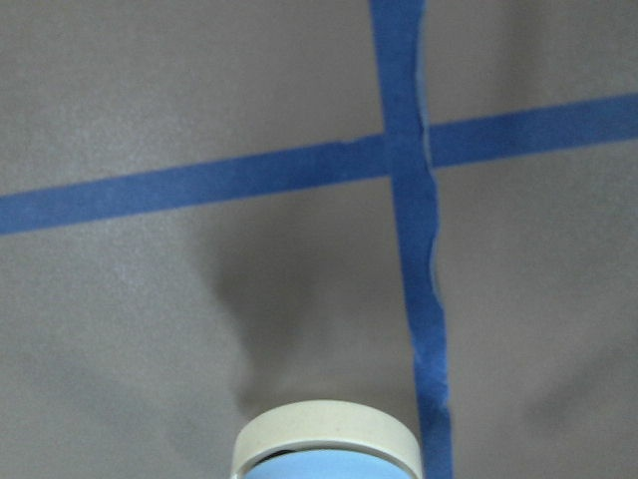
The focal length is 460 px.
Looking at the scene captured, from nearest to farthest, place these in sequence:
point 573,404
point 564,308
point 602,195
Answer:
1. point 602,195
2. point 564,308
3. point 573,404

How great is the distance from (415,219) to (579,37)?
5.3cm

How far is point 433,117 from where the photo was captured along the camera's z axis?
0.346 ft

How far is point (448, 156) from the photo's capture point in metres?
0.111

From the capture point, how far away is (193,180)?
11.6 centimetres

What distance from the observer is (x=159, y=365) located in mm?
153

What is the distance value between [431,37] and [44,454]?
0.666 ft

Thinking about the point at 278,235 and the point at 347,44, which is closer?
the point at 347,44

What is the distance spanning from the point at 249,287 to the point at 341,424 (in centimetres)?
5.2

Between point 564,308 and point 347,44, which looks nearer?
point 347,44

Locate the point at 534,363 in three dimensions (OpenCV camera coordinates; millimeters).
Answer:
(70, 40, 150)

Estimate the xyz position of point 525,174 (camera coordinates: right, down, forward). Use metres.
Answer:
(0.050, -0.016, 0.113)

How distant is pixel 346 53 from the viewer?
0.098 meters

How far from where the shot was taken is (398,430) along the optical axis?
15.1 centimetres

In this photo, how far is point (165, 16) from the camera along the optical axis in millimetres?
94

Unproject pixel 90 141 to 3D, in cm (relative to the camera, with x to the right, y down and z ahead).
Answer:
(-5.5, -2.4, 11.0)

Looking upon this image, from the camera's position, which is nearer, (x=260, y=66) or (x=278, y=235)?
(x=260, y=66)

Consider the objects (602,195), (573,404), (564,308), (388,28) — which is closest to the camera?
(388,28)

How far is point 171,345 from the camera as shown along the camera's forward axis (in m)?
0.148

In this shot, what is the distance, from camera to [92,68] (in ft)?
0.331

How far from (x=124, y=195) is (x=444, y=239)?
84 millimetres

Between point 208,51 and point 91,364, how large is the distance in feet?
0.368

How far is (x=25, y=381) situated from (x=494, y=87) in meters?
0.173
